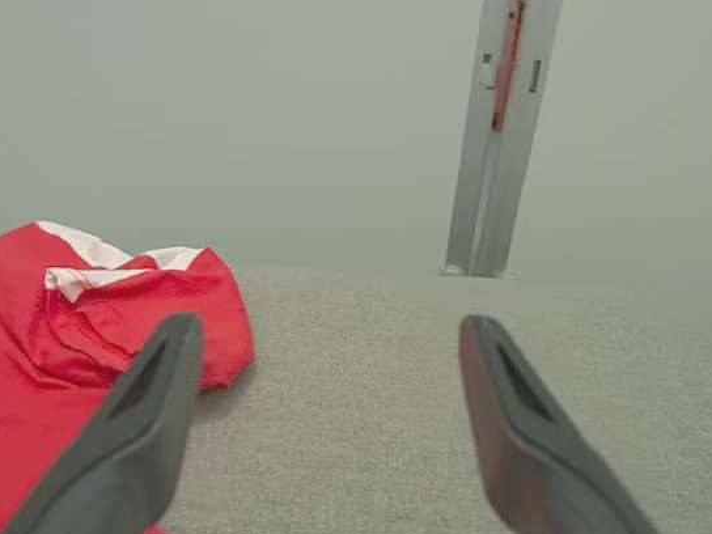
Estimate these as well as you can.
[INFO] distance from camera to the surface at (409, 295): 18.6 inches.
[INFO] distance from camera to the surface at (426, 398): 13.5 inches.
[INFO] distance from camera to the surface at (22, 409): 11.9 inches.
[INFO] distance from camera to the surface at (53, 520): 2.5 inches.
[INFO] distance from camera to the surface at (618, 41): 28.9 inches.
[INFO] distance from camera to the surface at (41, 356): 13.4 inches.
